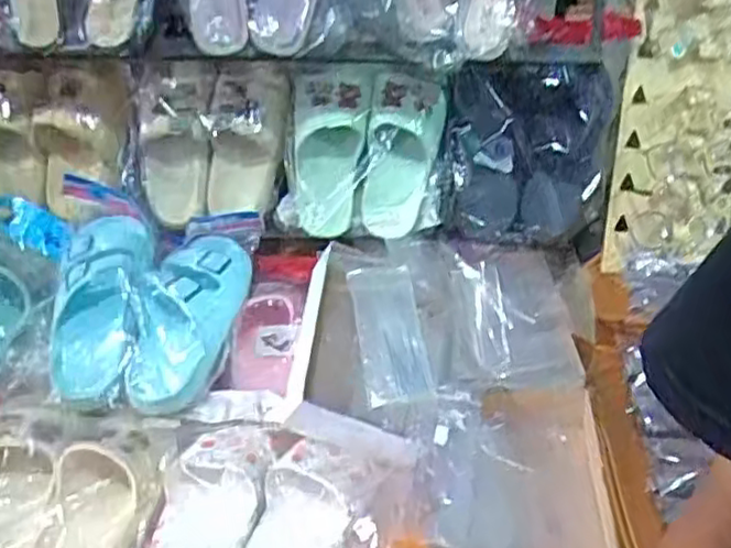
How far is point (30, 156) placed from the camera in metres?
1.02

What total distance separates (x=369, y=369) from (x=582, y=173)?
38.7cm

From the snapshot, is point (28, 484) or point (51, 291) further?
point (51, 291)

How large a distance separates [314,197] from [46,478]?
440 mm

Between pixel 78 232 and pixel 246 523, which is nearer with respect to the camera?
pixel 246 523

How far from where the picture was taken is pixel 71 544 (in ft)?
2.34

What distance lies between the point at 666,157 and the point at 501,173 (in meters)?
0.21

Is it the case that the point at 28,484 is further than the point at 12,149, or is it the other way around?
the point at 12,149

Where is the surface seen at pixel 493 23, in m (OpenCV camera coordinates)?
(0.140, -0.274, 0.838)

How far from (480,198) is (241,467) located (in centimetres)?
43.4

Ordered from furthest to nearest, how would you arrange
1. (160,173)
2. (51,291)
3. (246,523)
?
(160,173), (51,291), (246,523)

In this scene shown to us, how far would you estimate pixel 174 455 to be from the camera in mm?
782

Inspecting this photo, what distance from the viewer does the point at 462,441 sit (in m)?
0.79

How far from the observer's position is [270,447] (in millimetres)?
825

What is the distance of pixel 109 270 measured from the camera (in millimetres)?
876

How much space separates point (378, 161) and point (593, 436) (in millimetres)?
409

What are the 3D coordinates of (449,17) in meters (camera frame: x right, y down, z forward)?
(0.091, -0.277, 0.827)

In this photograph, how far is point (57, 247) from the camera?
3.170 feet

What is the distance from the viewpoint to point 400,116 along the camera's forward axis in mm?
942

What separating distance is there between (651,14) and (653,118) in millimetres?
123

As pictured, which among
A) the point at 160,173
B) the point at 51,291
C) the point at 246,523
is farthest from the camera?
the point at 160,173

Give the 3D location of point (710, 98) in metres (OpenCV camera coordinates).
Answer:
(0.421, -0.214, 0.935)

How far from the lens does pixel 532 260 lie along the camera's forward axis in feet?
3.19
